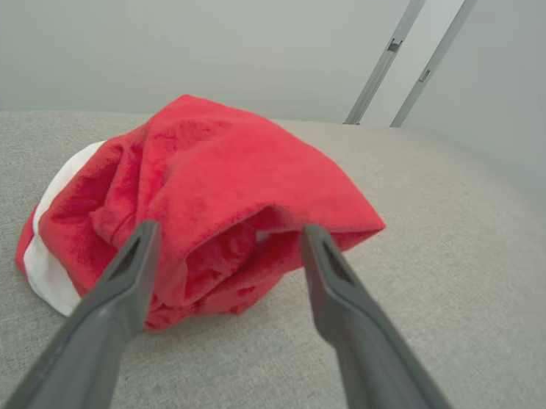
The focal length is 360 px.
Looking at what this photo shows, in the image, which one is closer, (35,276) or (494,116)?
(35,276)

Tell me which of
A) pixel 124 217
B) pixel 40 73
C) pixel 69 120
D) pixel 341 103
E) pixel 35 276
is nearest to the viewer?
pixel 124 217

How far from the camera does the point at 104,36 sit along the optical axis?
0.621 m

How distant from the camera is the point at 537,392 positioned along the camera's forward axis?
0.267 m

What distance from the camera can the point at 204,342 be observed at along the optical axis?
0.619 ft

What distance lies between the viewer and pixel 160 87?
2.494 ft

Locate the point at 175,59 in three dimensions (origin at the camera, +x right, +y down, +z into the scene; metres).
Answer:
(-0.207, -0.306, 0.743)

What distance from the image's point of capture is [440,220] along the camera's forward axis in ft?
1.415

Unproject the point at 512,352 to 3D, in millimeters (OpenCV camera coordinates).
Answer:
(187, 117, 292)

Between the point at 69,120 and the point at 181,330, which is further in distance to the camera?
the point at 69,120

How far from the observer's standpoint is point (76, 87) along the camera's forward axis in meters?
0.642

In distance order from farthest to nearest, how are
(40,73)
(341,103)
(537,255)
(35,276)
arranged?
(341,103), (40,73), (537,255), (35,276)

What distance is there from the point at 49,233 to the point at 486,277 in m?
0.383

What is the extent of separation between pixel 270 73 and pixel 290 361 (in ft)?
2.813

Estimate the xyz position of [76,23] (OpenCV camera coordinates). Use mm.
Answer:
(-335, -311, 578)

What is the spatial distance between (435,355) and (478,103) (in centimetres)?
81.1

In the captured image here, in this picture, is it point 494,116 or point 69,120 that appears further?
point 494,116

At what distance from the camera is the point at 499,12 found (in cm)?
84.8

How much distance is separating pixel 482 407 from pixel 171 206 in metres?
0.240

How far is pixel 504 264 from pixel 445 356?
198 mm

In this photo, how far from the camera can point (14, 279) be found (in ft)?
0.594

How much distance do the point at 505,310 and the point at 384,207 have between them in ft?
0.471

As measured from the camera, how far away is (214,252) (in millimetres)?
145
